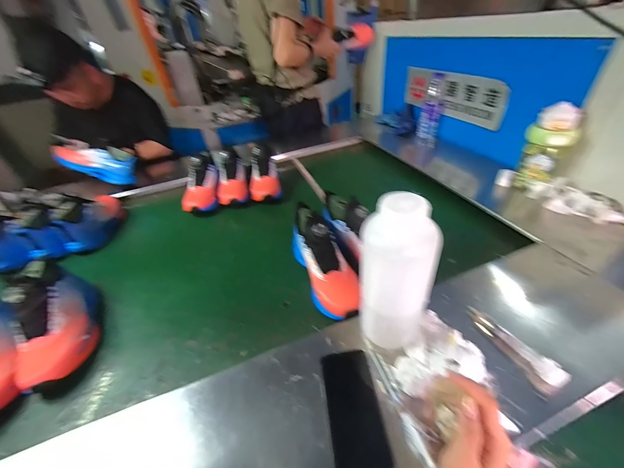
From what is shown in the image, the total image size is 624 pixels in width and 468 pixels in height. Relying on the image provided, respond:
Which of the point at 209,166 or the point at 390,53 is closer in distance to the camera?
the point at 209,166

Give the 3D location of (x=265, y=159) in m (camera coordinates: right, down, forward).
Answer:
(-0.155, -0.247, 0.869)

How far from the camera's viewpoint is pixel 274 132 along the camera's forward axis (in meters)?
1.359

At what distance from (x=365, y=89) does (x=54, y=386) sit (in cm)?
160.0

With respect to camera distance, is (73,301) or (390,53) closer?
(73,301)

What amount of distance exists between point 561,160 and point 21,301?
1.219 metres

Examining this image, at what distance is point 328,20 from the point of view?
1661 mm

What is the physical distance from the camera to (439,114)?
1.007 meters

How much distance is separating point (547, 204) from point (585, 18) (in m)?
0.400

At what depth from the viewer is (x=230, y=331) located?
527 millimetres

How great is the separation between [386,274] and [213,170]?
0.748 meters

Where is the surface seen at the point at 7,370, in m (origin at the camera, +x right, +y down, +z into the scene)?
(-0.505, 0.227, 0.436)

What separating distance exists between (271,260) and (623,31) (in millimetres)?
945

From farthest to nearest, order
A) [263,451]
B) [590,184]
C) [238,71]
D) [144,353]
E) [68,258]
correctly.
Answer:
[238,71], [68,258], [590,184], [144,353], [263,451]

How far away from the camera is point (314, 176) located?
1.031 m

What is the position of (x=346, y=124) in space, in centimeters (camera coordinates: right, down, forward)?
(24.3, -76.3, 183.5)

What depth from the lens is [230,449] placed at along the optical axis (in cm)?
34.4

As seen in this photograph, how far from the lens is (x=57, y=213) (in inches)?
27.66

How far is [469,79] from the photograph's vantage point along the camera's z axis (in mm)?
854

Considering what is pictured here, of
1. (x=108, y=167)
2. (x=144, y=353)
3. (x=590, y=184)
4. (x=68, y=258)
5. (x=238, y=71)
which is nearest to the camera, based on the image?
(x=144, y=353)

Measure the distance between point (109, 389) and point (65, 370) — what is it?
8.0 centimetres

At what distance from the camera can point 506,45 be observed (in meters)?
0.849

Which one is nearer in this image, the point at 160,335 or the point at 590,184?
the point at 160,335
